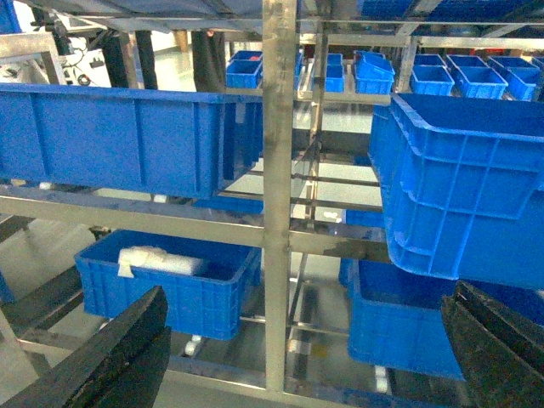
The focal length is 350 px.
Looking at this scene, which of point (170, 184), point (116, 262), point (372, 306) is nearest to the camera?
point (170, 184)

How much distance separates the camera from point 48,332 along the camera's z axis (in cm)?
85.3

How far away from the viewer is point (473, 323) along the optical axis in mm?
88

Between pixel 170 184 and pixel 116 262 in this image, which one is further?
pixel 116 262

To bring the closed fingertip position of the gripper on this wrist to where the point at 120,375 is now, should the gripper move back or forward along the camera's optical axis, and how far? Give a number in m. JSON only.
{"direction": "back", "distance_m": 0.026}

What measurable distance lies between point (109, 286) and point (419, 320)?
28.64 inches

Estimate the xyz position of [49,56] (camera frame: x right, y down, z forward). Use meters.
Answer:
(-0.747, -0.507, 1.092)

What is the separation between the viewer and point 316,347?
1133mm

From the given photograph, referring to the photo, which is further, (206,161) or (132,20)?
(132,20)

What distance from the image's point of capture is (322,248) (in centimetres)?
52.0

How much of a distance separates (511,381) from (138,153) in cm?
58.4

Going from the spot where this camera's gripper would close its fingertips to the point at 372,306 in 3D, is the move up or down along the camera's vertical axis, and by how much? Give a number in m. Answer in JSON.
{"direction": "down", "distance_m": 0.177}

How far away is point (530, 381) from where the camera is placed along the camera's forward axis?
0.072 metres

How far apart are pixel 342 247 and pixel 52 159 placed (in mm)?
535

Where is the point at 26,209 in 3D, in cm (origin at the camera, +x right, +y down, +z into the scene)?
(-45.2, -0.7, 60.1)

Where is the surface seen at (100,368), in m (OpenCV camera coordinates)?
(-0.036, 0.031, 0.067)

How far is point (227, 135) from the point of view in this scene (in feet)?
2.011

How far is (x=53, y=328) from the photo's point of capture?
0.997m

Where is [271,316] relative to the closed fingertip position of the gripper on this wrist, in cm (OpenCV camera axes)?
(-2.7, 16.6, 52.3)

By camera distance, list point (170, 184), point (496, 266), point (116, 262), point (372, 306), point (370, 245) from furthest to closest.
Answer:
point (116, 262)
point (372, 306)
point (170, 184)
point (370, 245)
point (496, 266)

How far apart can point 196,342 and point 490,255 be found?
2.277ft

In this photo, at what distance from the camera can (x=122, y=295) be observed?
84.0cm

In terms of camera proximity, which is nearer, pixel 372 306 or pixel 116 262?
pixel 372 306

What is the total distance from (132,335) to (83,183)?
2.083 feet

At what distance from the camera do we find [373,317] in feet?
2.436

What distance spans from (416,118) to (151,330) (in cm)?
37.6

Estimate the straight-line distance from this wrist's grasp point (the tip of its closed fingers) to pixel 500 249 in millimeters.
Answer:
345
